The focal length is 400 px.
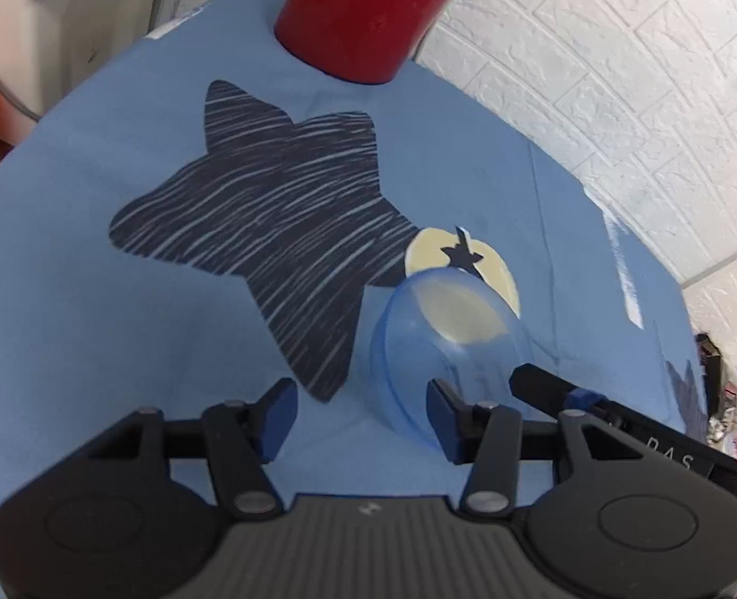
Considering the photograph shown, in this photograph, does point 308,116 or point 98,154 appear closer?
point 98,154

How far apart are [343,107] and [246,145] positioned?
0.341 feet

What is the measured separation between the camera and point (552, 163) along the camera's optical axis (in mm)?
459

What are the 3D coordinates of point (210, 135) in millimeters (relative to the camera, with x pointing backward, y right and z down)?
(-228, -104, -107)

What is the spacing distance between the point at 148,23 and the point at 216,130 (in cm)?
35.3

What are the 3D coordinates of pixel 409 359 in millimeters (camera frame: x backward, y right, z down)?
(-229, 24, 35)

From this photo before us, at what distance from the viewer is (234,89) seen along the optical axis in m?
0.26

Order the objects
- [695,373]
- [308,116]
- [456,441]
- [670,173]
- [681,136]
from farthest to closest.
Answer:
[695,373]
[670,173]
[681,136]
[308,116]
[456,441]

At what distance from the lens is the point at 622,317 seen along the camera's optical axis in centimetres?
39.4

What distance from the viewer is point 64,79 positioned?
10.94 inches

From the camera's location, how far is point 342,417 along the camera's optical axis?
0.20 m

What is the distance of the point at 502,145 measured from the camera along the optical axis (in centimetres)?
41.0

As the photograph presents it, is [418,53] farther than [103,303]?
Yes

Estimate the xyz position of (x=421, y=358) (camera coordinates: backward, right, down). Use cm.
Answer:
(-23.4, 3.2, 3.5)

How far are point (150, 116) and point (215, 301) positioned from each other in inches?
5.49

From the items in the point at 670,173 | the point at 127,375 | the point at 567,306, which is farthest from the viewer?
the point at 670,173

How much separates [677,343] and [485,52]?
1.658 ft

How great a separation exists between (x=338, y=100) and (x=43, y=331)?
278 millimetres

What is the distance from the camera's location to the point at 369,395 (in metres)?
0.21

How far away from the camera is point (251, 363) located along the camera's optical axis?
0.19 metres

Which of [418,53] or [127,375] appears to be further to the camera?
[418,53]

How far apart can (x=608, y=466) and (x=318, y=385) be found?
0.503 feet

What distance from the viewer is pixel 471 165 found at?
1.168 feet
